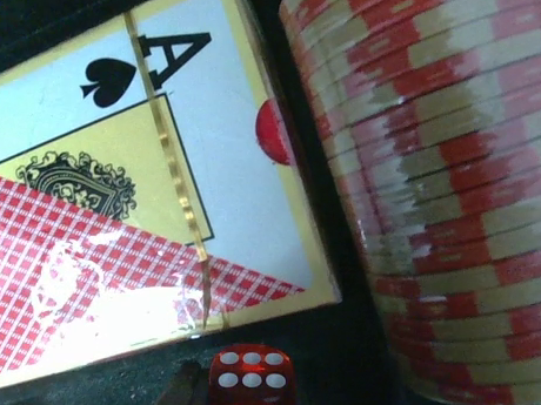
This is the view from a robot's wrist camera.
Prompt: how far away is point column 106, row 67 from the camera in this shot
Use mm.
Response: 87 millimetres.

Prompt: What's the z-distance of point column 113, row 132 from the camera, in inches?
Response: 3.4 inches.

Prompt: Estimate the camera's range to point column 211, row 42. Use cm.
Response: 8.4 centimetres.

